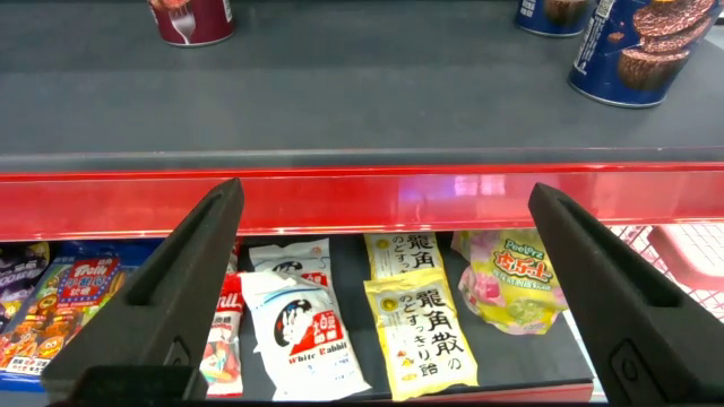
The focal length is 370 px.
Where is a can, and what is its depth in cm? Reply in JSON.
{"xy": [195, 23], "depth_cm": 28.0}
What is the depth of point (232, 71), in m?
0.258
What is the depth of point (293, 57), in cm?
27.3
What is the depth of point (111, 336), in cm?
7.0
